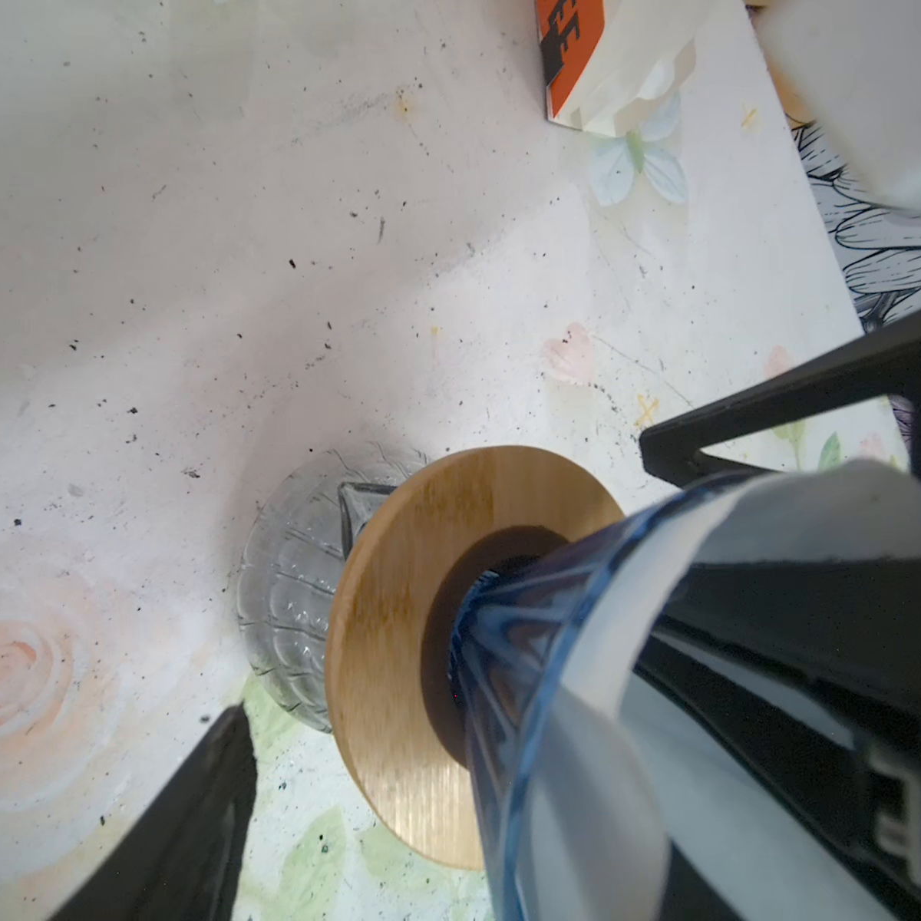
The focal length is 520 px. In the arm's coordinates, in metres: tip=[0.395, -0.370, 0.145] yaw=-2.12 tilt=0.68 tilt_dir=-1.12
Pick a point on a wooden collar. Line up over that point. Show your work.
Wooden collar: pixel (396, 638)
Going straight down, the gripper lands at: (350, 696)
Offset right in the picture: about 0.011 m
Offset up in the picture: about 0.011 m
Picture right, in the arm's axes = (cos(yaw), sin(yaw)) = (cos(-2.12), sin(-2.12)) = (-0.522, -0.853)
Picture up, in the arm's axes = (-sin(yaw), cos(yaw)) = (0.853, -0.522)
Move = offset right * picture right + offset up * picture up = 0.011 * (-0.522, -0.853) + 0.011 * (0.853, -0.522) = (0.004, -0.015) m
Goal = tip + move = (0.395, -0.370) + (0.004, -0.015) = (0.399, -0.385) m
Length of the move = sqrt(0.004^2 + (-0.015)^2) = 0.016 m
Already lined up (within 0.02 m)? 0.016 < 0.02, so yes
